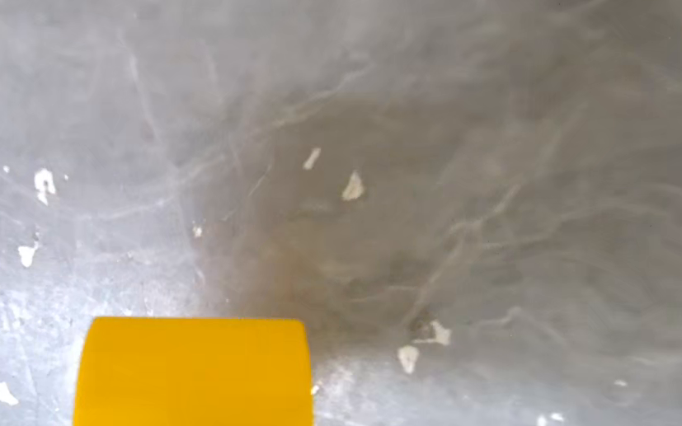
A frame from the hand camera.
camera range to the surface at [484, 31]:
11cm
closer one (the surface at [424, 113], the surface at [168, 372]):
the surface at [168, 372]
the surface at [478, 203] camera distance:
12cm
depth reading for the surface at [297, 241]:
12cm
the surface at [498, 35] z distance from camera:
11cm
distance the surface at [168, 372] to the surface at [297, 241]:
5cm
